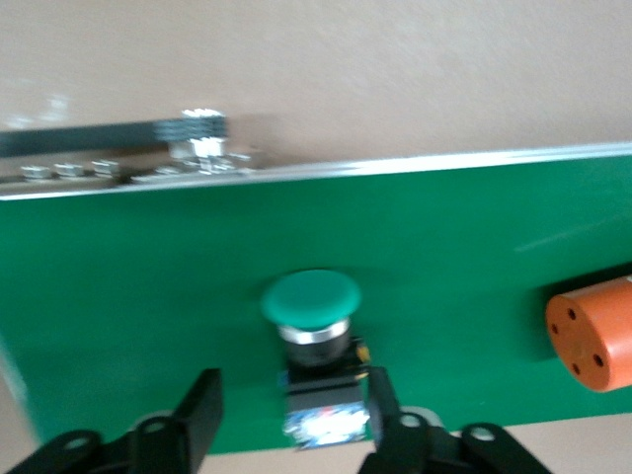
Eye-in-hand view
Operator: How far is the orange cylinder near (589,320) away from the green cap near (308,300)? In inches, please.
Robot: 4.8 inches
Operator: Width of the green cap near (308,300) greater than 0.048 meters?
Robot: No
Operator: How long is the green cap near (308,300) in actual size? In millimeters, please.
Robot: 44 millimeters
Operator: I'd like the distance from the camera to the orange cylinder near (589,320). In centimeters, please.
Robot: 16.3 centimeters
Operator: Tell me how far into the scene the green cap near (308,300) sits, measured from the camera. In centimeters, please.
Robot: 17.0 centimeters
